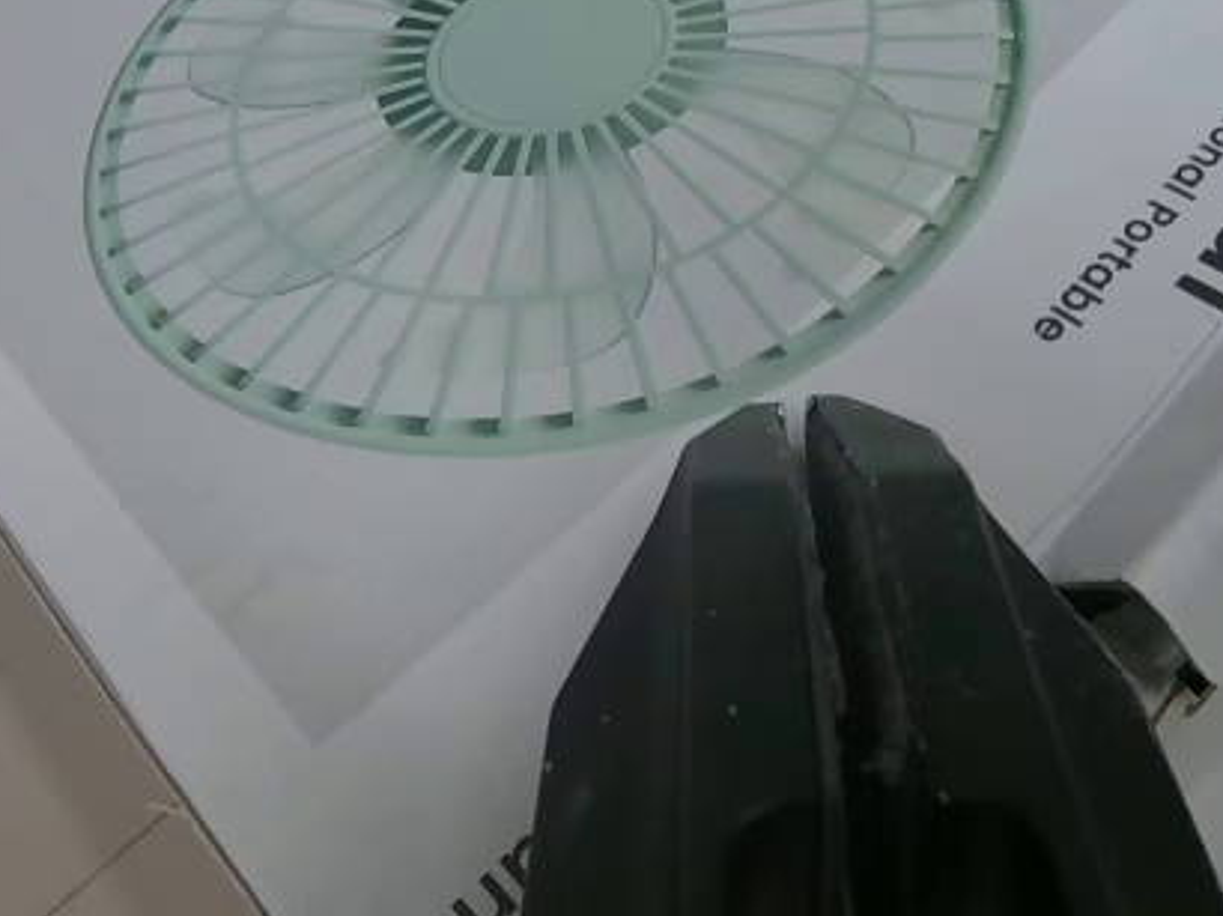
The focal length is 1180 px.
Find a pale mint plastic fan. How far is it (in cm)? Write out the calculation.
Location: (592, 99)
Endpoints: (94, 240), (1017, 9)
Span in the image = sqrt((1017 - 94)^2 + (240 - 9)^2) = 951 px
Actual span: about 10.5 cm
Distance = focal length * actual span / span in the image = 1180 * 10.5 / 951 = 13.0 cm
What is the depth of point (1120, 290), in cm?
10.9
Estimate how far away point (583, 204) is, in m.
0.122
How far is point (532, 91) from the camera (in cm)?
13.2
